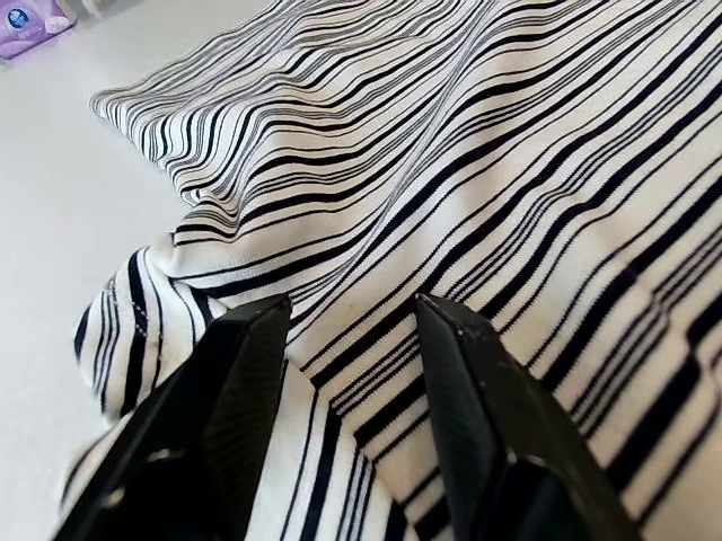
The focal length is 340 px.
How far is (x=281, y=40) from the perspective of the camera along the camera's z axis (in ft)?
0.832

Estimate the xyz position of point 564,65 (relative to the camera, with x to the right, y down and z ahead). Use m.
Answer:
(0.088, -0.097, 0.148)

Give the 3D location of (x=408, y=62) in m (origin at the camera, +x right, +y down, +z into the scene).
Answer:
(0.026, -0.128, 0.194)

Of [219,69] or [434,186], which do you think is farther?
[219,69]

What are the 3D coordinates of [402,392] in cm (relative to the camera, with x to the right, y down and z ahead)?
(1.1, 2.9, 9.4)

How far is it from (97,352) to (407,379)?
0.330 feet

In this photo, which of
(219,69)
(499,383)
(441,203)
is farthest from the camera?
(219,69)

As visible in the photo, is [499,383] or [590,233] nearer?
[499,383]

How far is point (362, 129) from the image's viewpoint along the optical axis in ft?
0.550

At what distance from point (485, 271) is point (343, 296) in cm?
4.5

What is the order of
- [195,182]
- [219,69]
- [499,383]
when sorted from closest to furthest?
[499,383] < [195,182] < [219,69]

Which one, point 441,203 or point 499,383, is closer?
point 499,383

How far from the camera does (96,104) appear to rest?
26.6cm

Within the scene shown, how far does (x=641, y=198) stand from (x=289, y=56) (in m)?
0.227

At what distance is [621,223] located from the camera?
0.326 ft

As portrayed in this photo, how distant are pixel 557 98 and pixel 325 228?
10.8cm

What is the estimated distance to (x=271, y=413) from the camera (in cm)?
7.7

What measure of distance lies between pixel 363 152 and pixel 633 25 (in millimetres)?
136

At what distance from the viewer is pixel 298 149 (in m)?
0.156

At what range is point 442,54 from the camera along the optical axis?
18.3cm

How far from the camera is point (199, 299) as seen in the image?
115mm

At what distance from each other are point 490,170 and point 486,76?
54 mm

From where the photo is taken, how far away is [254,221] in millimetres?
125
